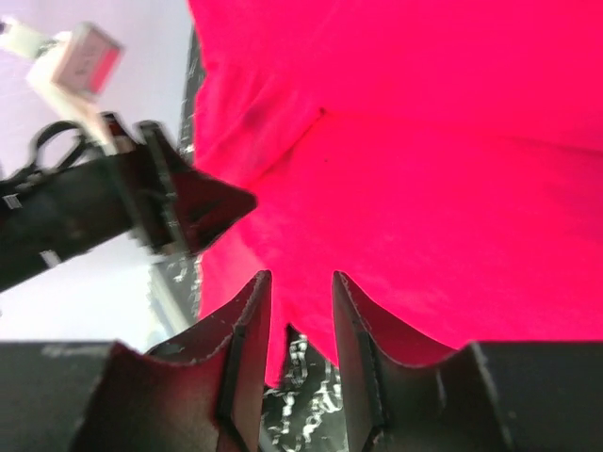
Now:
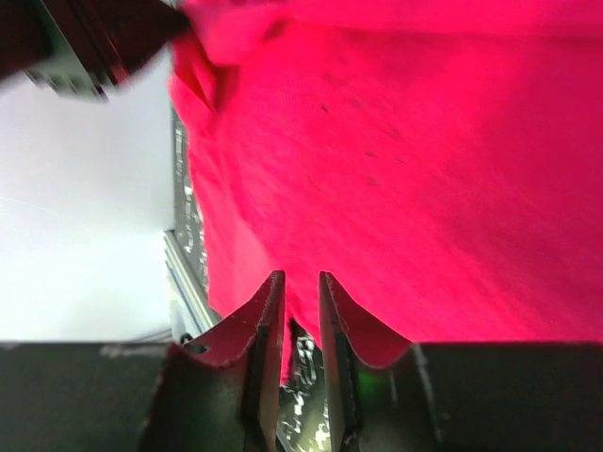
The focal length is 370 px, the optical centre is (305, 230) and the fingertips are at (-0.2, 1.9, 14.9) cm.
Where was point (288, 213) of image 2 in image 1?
[291, 238]
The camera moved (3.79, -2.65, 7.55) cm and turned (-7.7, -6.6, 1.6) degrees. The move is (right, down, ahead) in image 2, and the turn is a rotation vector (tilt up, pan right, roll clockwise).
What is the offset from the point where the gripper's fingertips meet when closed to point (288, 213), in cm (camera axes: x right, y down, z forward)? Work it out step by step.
Same point in image 1: (291, 238)
Lens distortion: small
With the camera's turn undone = (291, 238) rotated by (7.7, 6.6, -1.6) degrees = (333, 188)
Parallax in x = 333 - 288 = 45 px
Pixels from centre = 333 - 305 = 28 px
Depth = (focal length * move right - pixels from centre * move ahead) / parallax = (370 * 3.79 - 28 * 7.55) / 45 = (1402.3 - 211.4) / 45 = 1190.9 / 45 = 26.5 cm
Right of the camera = (x - centre x) * depth / focal length = (288 - 305) * 26.5 / 370 = -1.2 cm
Down from the camera = (y - centre y) * depth / focal length = (213 - 230) * 26.5 / 370 = -1.2 cm
From the fingertips = (right, down, depth) - fingertips = (-1.2, -1.2, 26.5) - (-0.2, 1.9, 14.9) = (-1.0, -3.1, 11.6) cm
Between the fingers? no
